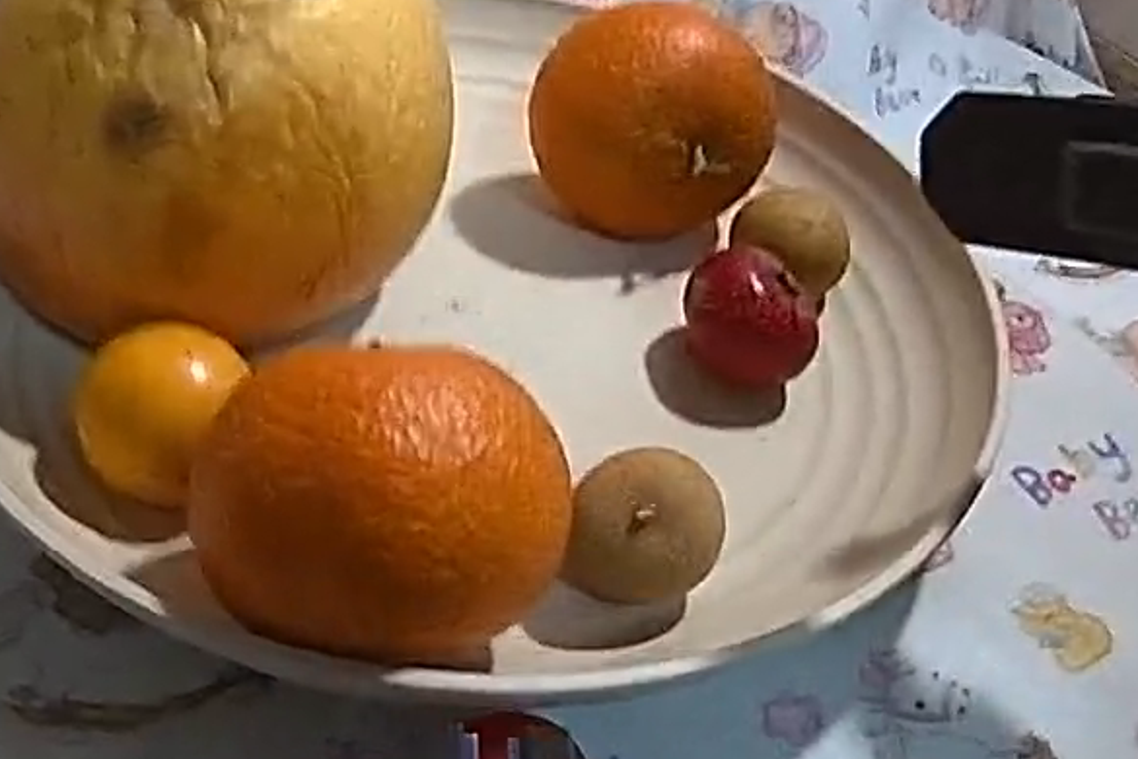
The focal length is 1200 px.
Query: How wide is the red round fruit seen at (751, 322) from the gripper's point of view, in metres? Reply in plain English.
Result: The red round fruit seen at (751, 322) has a width of 0.024 metres.
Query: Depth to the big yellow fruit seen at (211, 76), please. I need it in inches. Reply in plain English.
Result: The depth of the big yellow fruit seen at (211, 76) is 6.5 inches.
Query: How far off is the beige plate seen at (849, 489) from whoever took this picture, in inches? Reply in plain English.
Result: The distance between the lens and the beige plate seen at (849, 489) is 7.9 inches.
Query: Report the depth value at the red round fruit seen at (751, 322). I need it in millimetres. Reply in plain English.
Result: The red round fruit seen at (751, 322) is at a depth of 204 millimetres.
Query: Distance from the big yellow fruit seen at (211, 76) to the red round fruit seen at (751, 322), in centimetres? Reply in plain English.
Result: Measured point to point, the red round fruit seen at (751, 322) and the big yellow fruit seen at (211, 76) are 10.0 centimetres apart.
